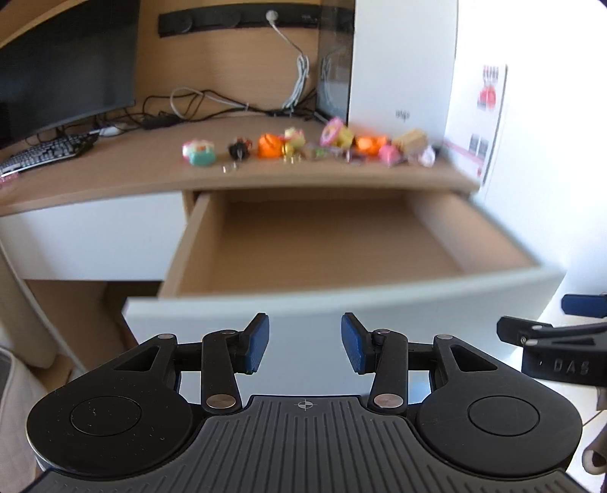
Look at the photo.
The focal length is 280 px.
**In the actual world, the spot at pixel (144, 84) is how far from the wooden worktop seen at (125, 167)? [cm]**
51.9 centimetres.

**In the actual world, the spot at pixel (401, 250) is how far from the spot at pixel (339, 80)? [cm]**
36.3 centimetres.

**In the actual world, the spot at pixel (209, 207) is how far from the spot at pixel (345, 69)? [cm]**
35.6 centimetres.

**In the actual world, the spot at pixel (406, 51) is how far from the spot at pixel (279, 61)? [cm]**
48.5 centimetres.

